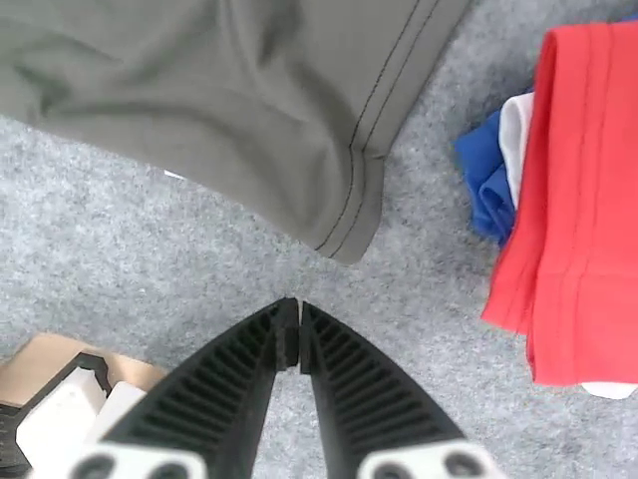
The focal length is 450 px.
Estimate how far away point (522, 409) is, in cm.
27.5
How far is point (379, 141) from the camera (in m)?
0.211
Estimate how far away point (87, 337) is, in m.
0.243
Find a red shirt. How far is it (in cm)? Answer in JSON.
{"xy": [583, 180], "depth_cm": 17.0}
